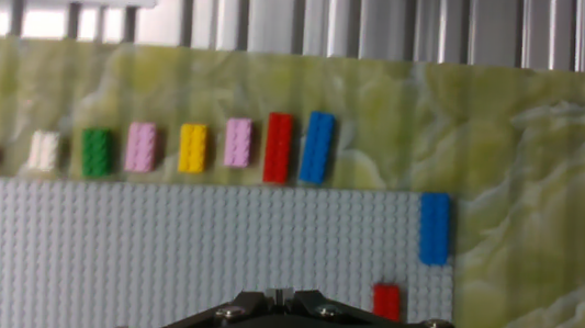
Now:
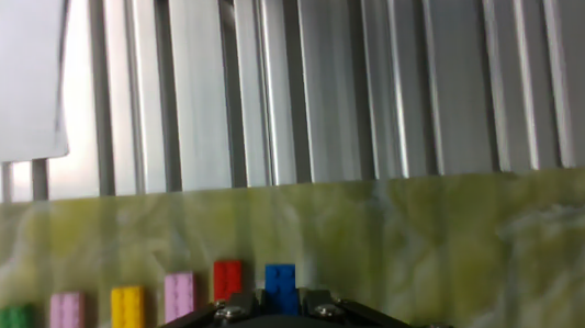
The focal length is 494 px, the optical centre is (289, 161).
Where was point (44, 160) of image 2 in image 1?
[135, 7]
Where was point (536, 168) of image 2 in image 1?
[552, 70]
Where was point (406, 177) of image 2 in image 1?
[441, 60]
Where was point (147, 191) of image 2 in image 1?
[218, 44]
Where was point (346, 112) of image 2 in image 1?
[396, 1]
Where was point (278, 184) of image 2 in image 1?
[330, 54]
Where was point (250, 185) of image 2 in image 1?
[306, 51]
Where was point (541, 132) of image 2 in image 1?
[561, 40]
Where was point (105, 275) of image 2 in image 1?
[177, 113]
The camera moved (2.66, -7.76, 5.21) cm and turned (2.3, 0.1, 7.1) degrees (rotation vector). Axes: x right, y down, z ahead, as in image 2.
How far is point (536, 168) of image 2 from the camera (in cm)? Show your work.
Match in image 1: (552, 70)
Lens distortion: small
Corrected for the turn = (552, 70) rotated by (-2.3, -0.1, -7.1) degrees = (537, 59)
Shift in y = 59 - 168 = -109 px
Pixels from centre = 59 - 161 = -102 px
Depth = (focal length * move down - pixels from centre * move ahead) / shift = (494 * (-7.76) - (-102) * 5.21) / (-109) = (-3833.44 - (-531.42)) / (-109) = -3302.02 / (-109) = 30.3 cm
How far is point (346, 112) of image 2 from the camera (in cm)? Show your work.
Match in image 1: (396, 1)
Lens distortion: small
Corrected for the turn = (396, 1) rotated by (-2.3, -0.1, -7.1) degrees = (375, 11)
Shift in y = 11 - 112 = -101 px
Pixels from centre = 11 - 161 = -150 px
Depth = (focal length * move down - pixels from centre * move ahead) / shift = (494 * (-7.76) - (-150) * 5.21) / (-101) = (-3833.44 - (-781.5)) / (-101) = -3051.94 / (-101) = 30.2 cm
